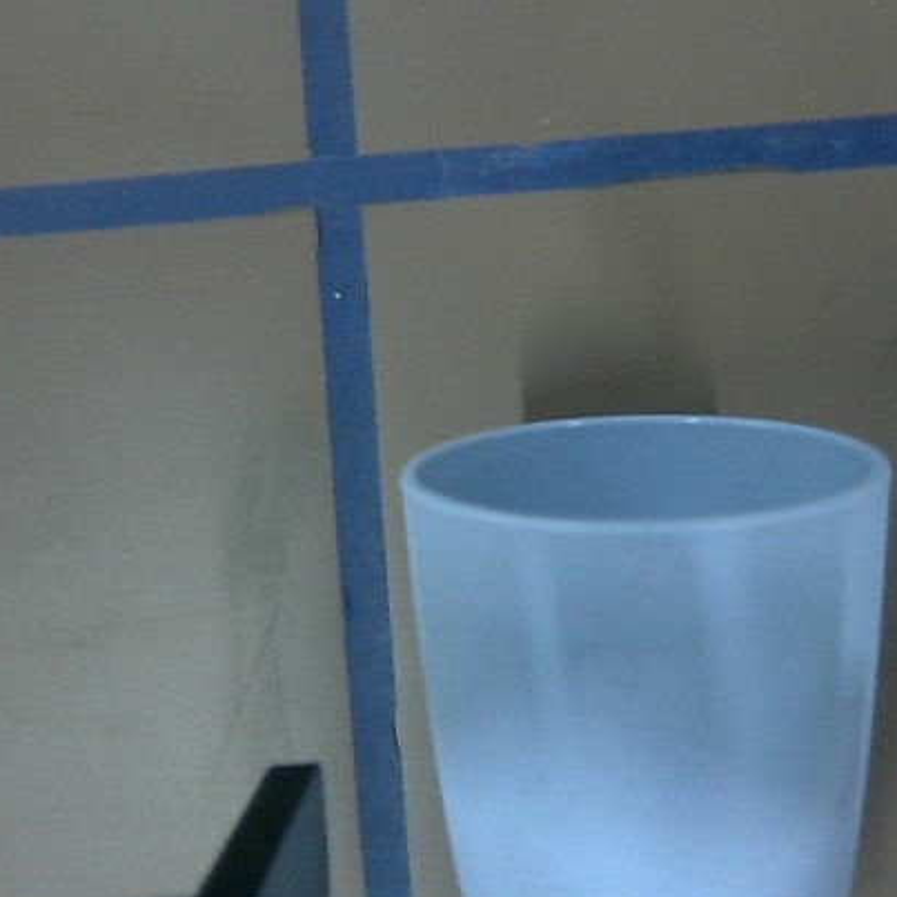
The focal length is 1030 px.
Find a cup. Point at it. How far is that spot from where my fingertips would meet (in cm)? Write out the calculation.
Where the fingertips would meet: at (631, 782), depth ≈ 16.0 cm
Cup: at (646, 590), depth ≈ 17.6 cm
Ahead = object depth − fingertip depth = 17.6 − 16.0 = 1.6 cm
Right of the fingertips ≈ 0.4 cm
Down from the fingertips ≈ -2.7 cm
Distance = √(ahead² + right² + down²) = √(1.6² + 0.4² + (-2.7)²) = 3.2 cm
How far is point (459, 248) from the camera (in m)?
0.183
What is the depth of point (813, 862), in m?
0.189
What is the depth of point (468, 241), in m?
0.183
